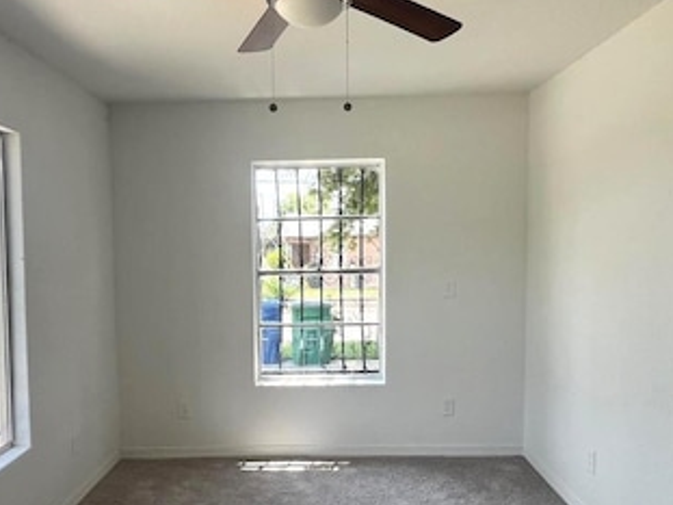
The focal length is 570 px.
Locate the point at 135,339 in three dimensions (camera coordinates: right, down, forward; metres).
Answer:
(-1.40, 0.61, 3.81)

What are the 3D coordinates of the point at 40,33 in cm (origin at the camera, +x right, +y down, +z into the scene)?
(-135, -98, 255)

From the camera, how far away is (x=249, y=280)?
383cm

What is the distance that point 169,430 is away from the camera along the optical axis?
3.80 metres

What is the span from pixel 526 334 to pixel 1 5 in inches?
134

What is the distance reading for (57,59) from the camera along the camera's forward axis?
2.90 meters

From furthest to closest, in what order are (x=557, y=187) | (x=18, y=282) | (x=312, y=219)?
(x=312, y=219)
(x=557, y=187)
(x=18, y=282)

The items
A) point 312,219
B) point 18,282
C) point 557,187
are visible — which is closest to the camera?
point 18,282

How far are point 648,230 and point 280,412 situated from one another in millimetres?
2485

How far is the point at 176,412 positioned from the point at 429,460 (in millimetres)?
1763

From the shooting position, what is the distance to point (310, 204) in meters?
4.02

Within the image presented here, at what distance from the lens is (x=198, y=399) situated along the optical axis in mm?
3821

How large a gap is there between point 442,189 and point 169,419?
243 cm

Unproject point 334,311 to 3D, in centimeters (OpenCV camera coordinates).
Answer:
(-3, 43, 403)

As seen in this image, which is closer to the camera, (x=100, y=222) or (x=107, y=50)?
(x=107, y=50)

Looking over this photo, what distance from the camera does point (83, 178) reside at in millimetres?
3363

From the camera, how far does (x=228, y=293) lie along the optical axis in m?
3.83

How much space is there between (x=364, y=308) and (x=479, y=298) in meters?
0.78

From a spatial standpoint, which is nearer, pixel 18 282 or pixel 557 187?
pixel 18 282

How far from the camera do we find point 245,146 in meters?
3.84

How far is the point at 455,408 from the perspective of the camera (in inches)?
152

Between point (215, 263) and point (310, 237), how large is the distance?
27.2 inches

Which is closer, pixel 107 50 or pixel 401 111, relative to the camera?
pixel 107 50
